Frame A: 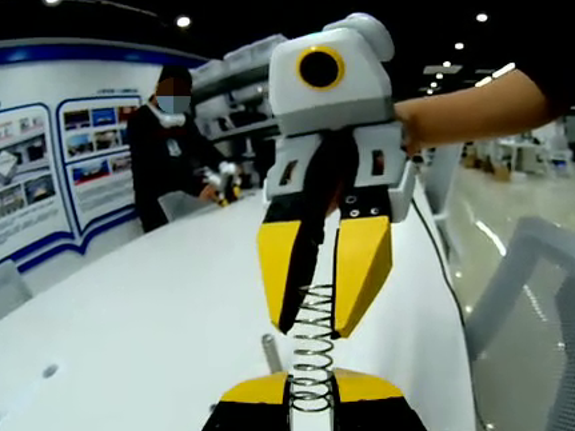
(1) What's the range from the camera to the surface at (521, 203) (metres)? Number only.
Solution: 2.77
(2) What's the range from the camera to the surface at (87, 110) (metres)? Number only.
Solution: 1.83
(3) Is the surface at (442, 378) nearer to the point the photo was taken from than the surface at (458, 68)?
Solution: yes
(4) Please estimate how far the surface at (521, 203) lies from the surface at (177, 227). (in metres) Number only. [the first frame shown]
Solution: 3.87
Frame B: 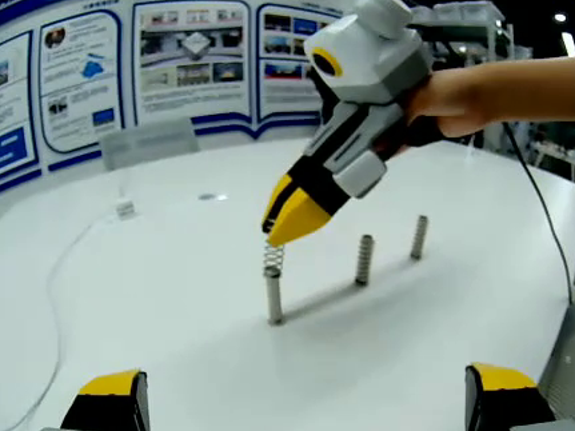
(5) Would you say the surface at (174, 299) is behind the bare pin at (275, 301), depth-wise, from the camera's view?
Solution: yes
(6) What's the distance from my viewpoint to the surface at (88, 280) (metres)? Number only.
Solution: 0.30
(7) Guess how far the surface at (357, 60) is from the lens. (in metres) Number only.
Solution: 0.16
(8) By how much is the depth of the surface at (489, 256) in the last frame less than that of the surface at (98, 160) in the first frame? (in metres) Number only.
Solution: 1.63
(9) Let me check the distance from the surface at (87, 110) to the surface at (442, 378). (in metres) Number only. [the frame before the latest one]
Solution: 2.67
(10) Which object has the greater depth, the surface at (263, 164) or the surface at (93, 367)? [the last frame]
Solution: surface at (263, 164)
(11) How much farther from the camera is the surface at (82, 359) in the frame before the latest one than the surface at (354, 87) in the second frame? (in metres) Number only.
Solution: 0.16
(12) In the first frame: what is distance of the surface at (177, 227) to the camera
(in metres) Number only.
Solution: 1.21
